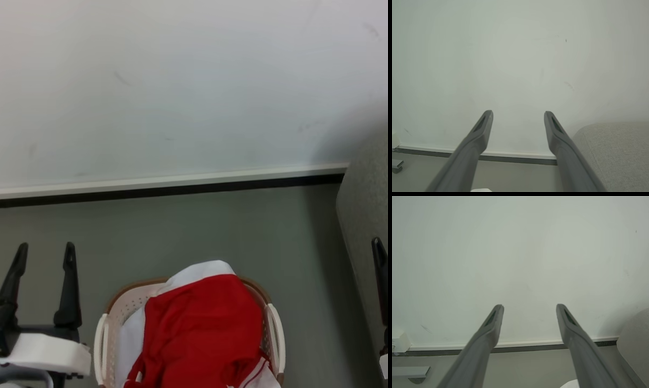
> Does the spot at pixel (578, 371) appear deeper in the image than the small white box near (395, 340)? True or false?
false
> Does the spot at pixel (613, 207) appear deeper in the image than the spot at pixel (403, 305)? True or false?
false
> Does the spot at pixel (525, 275) appear deeper in the image than the spot at pixel (504, 332)? True or false?
false
> Report the depth value at the spot at pixel (401, 232). (in millimeters)
450 mm
> Give me the depth of the spot at pixel (451, 279). (in millimeters)
524 mm
> Estimate the real-world distance between the spot at pixel (525, 275) and the small white box near (395, 340). (in millimeters)
650 mm
> Say how far the spot at pixel (504, 332) is from the spot at pixel (578, 371). (in millimeters)
614 mm
